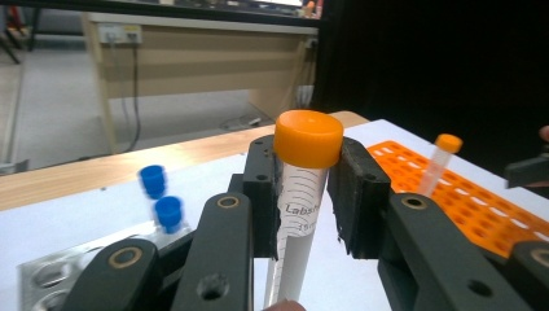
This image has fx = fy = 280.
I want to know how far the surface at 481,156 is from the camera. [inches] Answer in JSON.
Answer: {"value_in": 41.3}
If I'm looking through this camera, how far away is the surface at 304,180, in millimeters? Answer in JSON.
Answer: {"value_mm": 96}
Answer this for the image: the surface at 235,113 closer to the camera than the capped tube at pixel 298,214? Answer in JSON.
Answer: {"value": false}
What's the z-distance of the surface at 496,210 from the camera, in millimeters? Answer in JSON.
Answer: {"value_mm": 344}
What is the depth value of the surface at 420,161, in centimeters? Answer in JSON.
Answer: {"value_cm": 42.8}
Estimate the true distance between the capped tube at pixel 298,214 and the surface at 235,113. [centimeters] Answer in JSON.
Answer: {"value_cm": 217.9}
